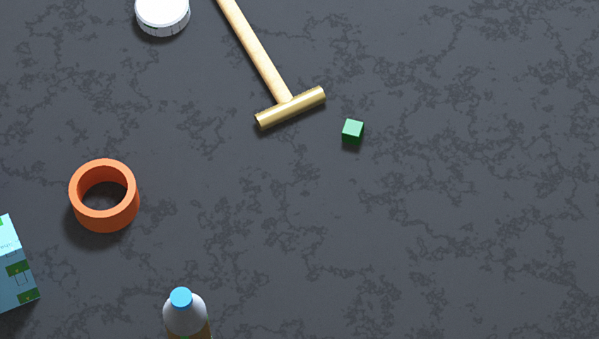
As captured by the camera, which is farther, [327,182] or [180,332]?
[327,182]

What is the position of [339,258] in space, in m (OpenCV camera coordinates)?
(0.058, 0.130, 2.675)

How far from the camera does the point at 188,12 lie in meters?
2.877

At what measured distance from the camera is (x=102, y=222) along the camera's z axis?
2685mm

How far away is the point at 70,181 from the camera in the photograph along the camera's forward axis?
270.2 cm

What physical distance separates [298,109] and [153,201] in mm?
260

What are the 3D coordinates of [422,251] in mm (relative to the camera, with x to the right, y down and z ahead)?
(179, 120, 2675)

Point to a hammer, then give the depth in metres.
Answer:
[269,74], 2.806 metres

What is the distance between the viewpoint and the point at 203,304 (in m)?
2.526

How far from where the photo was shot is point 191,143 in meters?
2.781

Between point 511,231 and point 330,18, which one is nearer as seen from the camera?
point 511,231

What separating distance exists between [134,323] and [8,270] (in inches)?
7.95

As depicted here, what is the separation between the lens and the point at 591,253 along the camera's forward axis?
8.733 ft

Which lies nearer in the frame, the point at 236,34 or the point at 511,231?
the point at 511,231

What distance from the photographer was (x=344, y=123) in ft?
9.142

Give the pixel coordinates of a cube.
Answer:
(352, 131)

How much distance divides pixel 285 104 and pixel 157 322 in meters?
0.392

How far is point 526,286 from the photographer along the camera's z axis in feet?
8.663

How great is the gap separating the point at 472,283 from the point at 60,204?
62.3 centimetres
